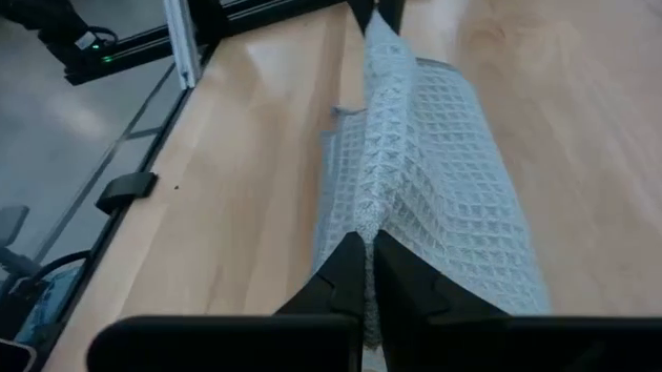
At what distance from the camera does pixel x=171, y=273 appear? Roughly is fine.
~23 centimetres
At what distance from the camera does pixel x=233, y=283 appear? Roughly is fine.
~21 centimetres
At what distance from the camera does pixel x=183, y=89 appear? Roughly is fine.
~40 centimetres
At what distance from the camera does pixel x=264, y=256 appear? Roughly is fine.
~21 centimetres
